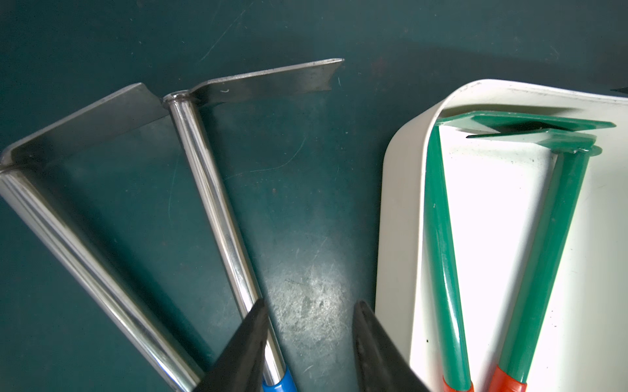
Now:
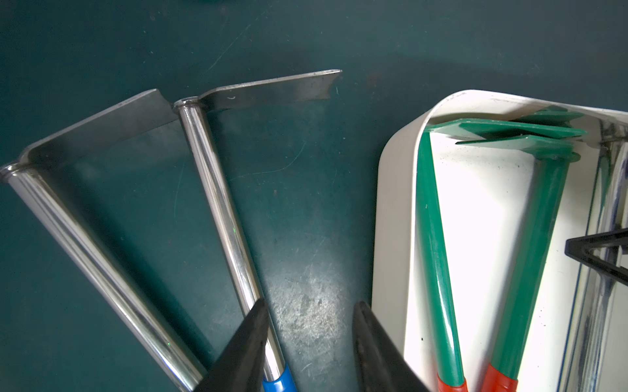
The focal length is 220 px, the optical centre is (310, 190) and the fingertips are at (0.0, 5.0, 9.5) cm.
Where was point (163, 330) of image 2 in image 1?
[159, 334]
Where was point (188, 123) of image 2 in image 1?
[179, 119]
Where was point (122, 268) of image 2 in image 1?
[115, 272]
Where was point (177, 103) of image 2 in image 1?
[167, 97]
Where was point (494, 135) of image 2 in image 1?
[509, 128]
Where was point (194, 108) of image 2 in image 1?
[185, 103]
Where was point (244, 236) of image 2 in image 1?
[242, 237]
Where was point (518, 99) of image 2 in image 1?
[539, 89]
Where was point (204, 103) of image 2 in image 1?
[196, 96]
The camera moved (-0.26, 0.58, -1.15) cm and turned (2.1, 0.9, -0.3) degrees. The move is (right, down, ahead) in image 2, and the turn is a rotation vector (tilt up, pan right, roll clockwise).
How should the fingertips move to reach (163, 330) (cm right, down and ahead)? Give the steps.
Same point in image 1: (159, 334)
Lens distortion: small
Without the rotation = (159, 334) rotated by (-2.1, -0.9, 0.3) degrees = (149, 347)
Parallax in y = 347 − 330 = 17 px
Pixels from centre = 347 − 190 = 157 px
Depth = (focal length × move down − pixels from centre × move ahead) ÷ parallax = (220 × 0.58 − 157 × (-1.15)) ÷ 17 = (127.6 − (-180.55)) ÷ 17 = 308.15 ÷ 17 = 18.1 cm
Right of the camera ≈ -12.1 cm
Down from the camera ≈ 10.8 cm
From the fingertips = (right, down, depth) − fingertips = (-12.1, 10.8, 18.1) − (0.0, 5.0, 9.5) = (-12.1, 5.8, 8.6) cm
Between the fingers? no
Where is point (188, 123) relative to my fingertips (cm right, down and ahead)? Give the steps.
Same point in image 1: (179, 119)
Lens distortion: small
Without the rotation = (179, 119) rotated by (-2.1, -0.9, 0.3) degrees = (176, 126)
Parallax in x = 176 − 188 = -12 px
Pixels from centre = 176 − 310 = -134 px
Depth = (focal length × move right − pixels from centre × move ahead) ÷ parallax = (220 × (-0.26) − (-134) × (-1.15)) ÷ (-12) = (-57.2 − 154.1) ÷ (-12) = -211.3 ÷ (-12) = 17.6 cm
Right of the camera ≈ -9.8 cm
Down from the camera ≈ -5.0 cm
From the fingertips = (right, down, depth) − fingertips = (-9.8, -5.0, 17.6) − (0.0, 5.0, 9.5) = (-9.8, -10.0, 8.1) cm
Between the fingers? no
